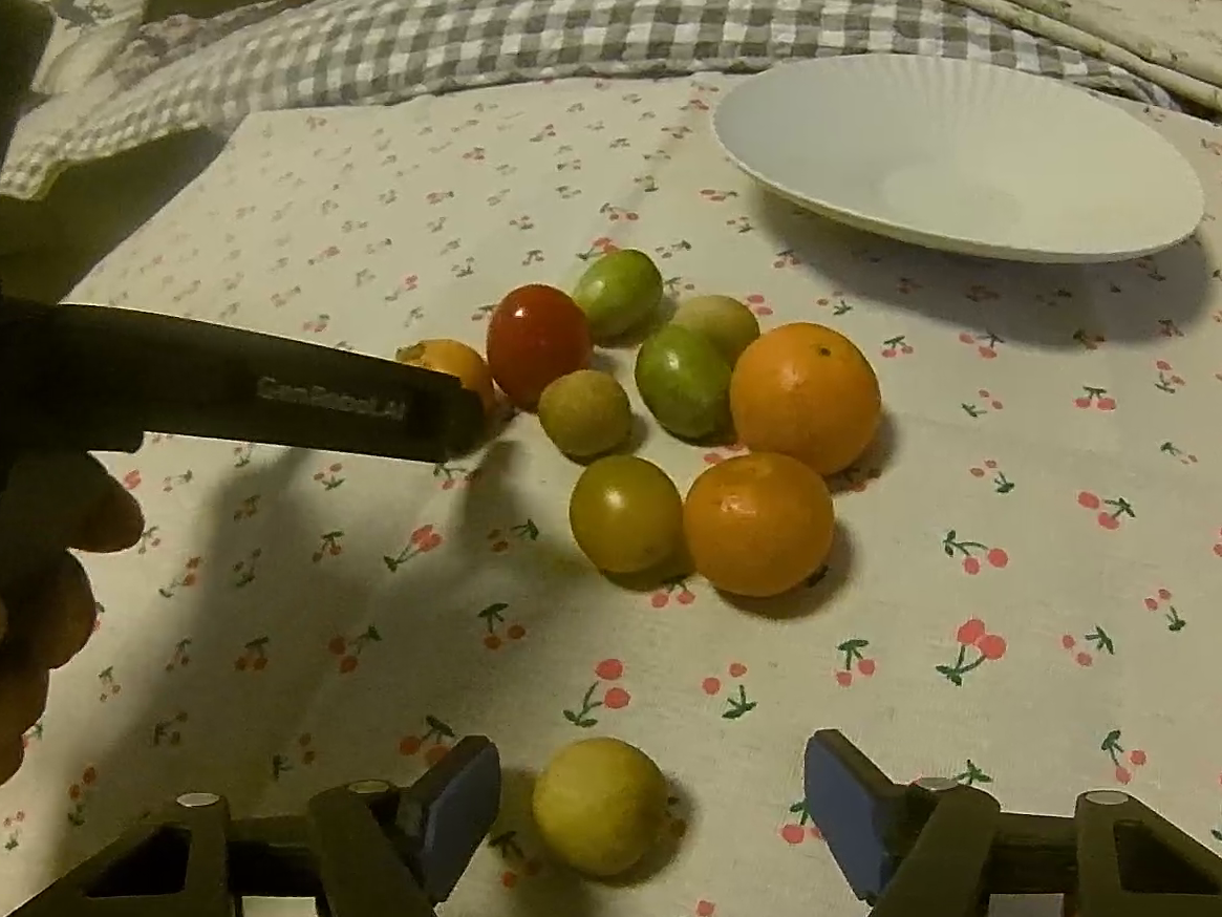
Prompt: For an arm entering from the right edge of the camera's view, which of the yellow fruit located at column 598, row 800 or the larger orange located at column 801, row 392 is first in line? Format: JSON
Response: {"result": "the larger orange"}

Prompt: Does moving the yellow fruit located at column 598, row 800 a short way to the left in the image take it farther from the larger orange located at column 801, row 392? Format: JSON
Response: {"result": "yes"}

Prompt: Moving sideways at a steady speed, the cherry-print cloth located at column 1169, row 520 would exit the picture slowest by heading which way, right or left? Format: JSON
Response: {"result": "left"}

Prompt: If the white fluted plate located at column 959, row 155 gets towed away from the middle of the image, which side goes first, left or right? Format: JSON
Response: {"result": "right"}

Prompt: If the camera pans steadily, which direction, left or right, makes the cherry-print cloth located at column 1169, row 520 drop out of view soonest? Format: JSON
Response: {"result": "left"}

